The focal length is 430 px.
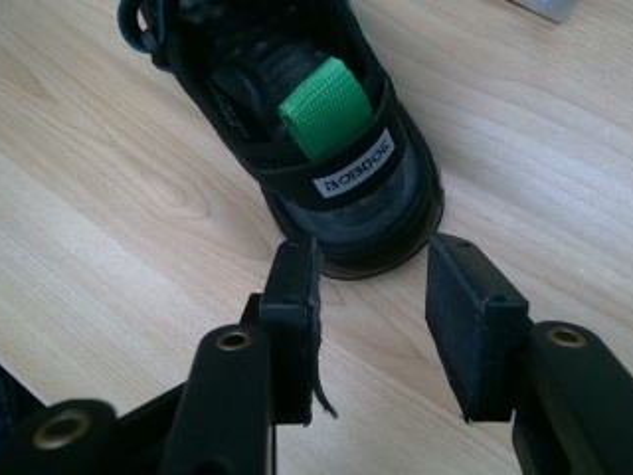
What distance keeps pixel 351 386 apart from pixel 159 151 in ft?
0.48

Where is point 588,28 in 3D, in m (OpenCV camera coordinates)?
(0.123, -0.094, 0.187)

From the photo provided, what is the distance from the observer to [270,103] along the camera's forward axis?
185 millimetres

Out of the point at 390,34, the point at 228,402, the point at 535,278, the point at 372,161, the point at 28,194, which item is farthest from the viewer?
the point at 28,194

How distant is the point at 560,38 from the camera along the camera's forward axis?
18.9 centimetres

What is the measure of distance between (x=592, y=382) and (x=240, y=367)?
1.98 inches

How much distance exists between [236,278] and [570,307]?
0.14m

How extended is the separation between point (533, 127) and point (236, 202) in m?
0.14

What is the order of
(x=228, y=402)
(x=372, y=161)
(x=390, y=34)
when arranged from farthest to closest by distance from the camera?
(x=390, y=34) → (x=372, y=161) → (x=228, y=402)

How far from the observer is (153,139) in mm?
221

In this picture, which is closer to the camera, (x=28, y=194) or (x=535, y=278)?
(x=535, y=278)

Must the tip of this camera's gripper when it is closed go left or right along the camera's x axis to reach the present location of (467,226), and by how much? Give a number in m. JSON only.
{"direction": "right", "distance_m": 0.052}

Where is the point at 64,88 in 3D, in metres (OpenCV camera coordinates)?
(-0.135, -0.080, 0.236)

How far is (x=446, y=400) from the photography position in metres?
0.18

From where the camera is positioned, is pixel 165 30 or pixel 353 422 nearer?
pixel 165 30

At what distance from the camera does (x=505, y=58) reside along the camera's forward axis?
192 millimetres

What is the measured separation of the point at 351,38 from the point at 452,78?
7.5cm

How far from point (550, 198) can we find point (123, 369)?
0.21 meters

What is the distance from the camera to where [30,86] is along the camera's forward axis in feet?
0.79

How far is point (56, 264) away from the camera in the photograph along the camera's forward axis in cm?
22.0

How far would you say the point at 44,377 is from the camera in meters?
0.21

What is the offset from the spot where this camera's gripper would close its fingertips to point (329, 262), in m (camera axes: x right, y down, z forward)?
(-0.009, 0.003, 0.056)

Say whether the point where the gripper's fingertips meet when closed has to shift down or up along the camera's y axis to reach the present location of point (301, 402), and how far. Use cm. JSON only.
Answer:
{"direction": "down", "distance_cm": 2.4}

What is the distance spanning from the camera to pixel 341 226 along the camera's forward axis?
0.16 m

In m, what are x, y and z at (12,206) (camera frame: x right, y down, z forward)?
(-0.158, -0.016, 0.230)

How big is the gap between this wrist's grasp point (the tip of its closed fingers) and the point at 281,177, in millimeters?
35
